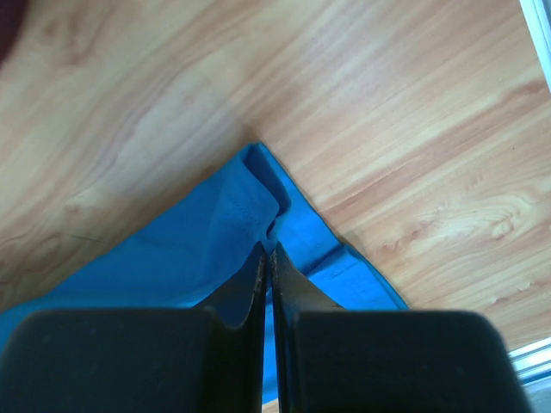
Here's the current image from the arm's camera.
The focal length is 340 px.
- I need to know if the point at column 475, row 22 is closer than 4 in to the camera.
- no
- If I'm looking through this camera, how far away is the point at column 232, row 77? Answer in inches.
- The camera sees the point at column 232, row 77 at a depth of 6.7 in.
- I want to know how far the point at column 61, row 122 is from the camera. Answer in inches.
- In camera coordinates, the point at column 61, row 122 has a depth of 7.1 in.
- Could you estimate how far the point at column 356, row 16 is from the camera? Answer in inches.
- Seen from the camera, the point at column 356, row 16 lies at a depth of 6.1 in.
